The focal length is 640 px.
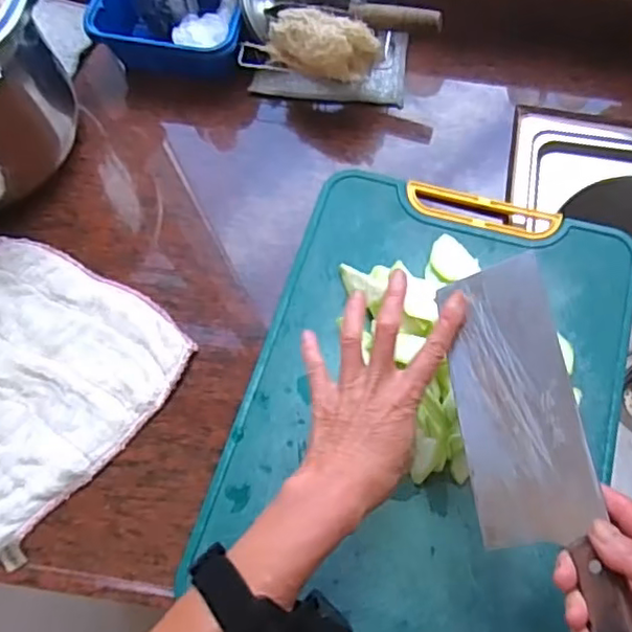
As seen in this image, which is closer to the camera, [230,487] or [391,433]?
[391,433]

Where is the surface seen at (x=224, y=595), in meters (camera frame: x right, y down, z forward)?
(-0.043, 0.141, 0.339)

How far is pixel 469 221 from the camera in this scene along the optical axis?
578 millimetres

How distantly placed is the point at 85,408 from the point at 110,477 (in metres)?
0.060

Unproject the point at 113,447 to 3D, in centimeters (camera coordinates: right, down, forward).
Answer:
(-15.4, 10.3, 54.1)

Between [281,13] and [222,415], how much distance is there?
0.364 m

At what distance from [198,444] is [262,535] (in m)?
0.186

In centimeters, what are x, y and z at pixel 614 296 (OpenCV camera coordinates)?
(26.3, -1.7, 53.0)

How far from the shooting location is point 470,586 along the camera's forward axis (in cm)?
46.0

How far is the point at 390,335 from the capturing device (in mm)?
430

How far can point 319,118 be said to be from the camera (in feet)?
2.219

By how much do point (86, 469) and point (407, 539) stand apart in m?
0.254

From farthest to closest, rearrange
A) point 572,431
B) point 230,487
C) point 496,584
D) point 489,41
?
point 489,41, point 230,487, point 496,584, point 572,431

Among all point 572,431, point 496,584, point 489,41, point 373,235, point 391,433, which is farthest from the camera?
point 489,41

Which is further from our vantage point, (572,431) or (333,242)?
(333,242)

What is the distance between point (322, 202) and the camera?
605 mm

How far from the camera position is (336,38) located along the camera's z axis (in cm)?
57.3

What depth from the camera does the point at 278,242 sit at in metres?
0.596

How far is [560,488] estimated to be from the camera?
359mm

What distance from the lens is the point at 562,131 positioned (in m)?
0.634

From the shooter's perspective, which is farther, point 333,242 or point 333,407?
point 333,242

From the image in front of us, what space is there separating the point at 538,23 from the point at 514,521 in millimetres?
501

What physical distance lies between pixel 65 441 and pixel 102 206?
22.1 centimetres
